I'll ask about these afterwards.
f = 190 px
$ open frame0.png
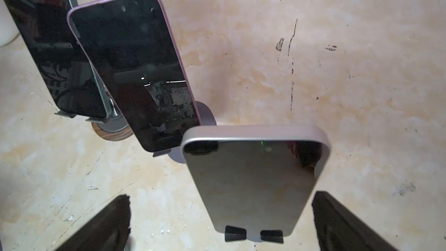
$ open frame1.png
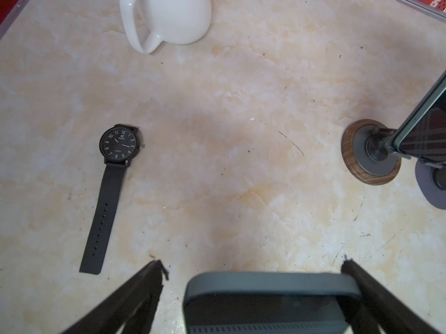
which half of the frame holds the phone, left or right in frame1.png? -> Right
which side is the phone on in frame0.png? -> Left
